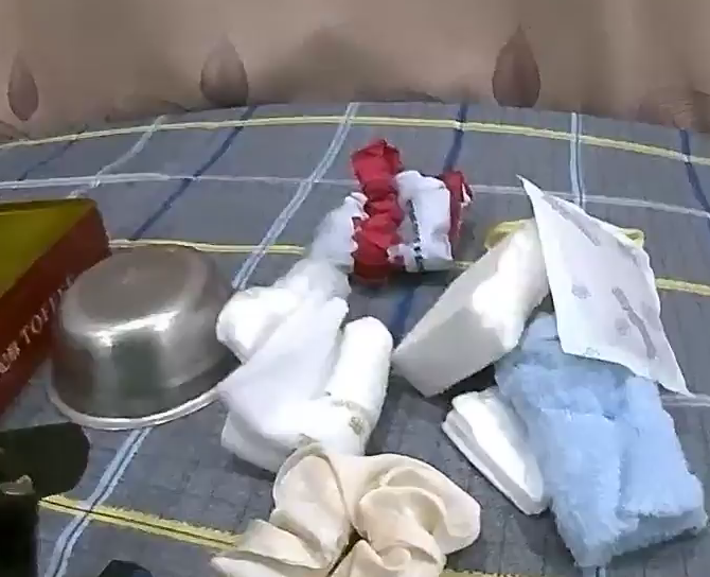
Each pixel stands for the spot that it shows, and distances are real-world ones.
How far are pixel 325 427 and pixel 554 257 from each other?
4.55 inches

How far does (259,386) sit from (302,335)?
3.3 centimetres

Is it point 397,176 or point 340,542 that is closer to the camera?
point 340,542

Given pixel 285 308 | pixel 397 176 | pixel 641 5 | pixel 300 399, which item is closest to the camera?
pixel 300 399

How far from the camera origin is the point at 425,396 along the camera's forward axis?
30.1 cm

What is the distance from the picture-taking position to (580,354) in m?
0.241

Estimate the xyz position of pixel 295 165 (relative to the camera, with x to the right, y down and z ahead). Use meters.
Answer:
(-0.052, -0.104, 0.546)

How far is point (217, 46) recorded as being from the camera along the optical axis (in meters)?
0.623

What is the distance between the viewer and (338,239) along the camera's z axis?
0.389 m

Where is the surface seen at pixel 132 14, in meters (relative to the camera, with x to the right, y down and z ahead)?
(-0.237, -0.292, 0.619)

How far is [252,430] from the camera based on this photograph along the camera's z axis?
25.3 centimetres

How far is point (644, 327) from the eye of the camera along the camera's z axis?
9.93 inches

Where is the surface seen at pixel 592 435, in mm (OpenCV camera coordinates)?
(88, 54, 226)

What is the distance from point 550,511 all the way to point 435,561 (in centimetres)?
7.1

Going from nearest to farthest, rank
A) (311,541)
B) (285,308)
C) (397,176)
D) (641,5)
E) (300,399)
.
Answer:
(311,541) < (300,399) < (285,308) < (397,176) < (641,5)

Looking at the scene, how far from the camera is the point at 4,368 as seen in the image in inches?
12.45

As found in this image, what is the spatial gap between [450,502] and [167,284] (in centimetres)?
18.9

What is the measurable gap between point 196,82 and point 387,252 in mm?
395

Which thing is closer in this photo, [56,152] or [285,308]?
[285,308]

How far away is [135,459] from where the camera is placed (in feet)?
0.917

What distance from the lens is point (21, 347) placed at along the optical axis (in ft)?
1.088

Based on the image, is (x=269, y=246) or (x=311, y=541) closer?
(x=311, y=541)

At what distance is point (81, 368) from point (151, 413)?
43 mm
